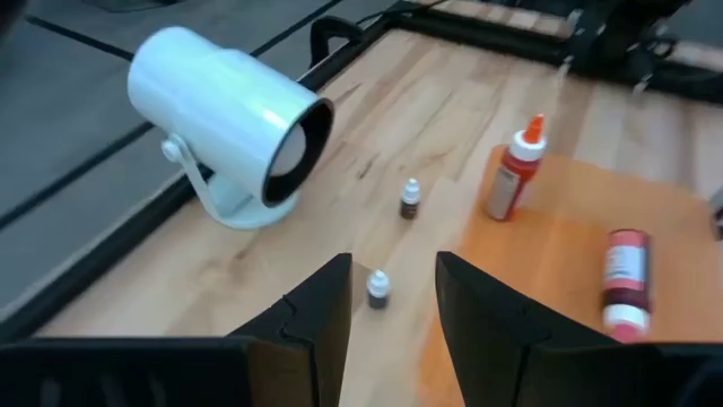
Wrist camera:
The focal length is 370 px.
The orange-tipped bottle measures 0.03 m across.
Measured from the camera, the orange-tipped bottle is 0.33 m away.
